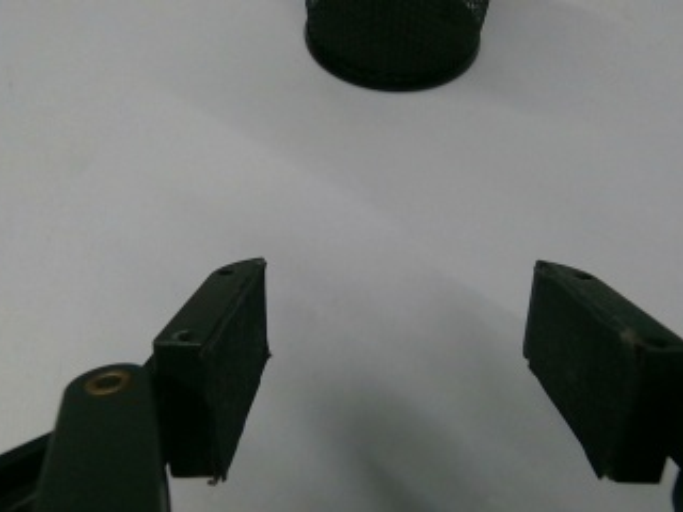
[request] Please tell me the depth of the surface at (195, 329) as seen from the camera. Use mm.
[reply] ~72 millimeters
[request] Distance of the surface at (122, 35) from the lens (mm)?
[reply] ~223 millimeters
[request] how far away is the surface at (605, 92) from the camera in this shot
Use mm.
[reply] ~207 millimeters
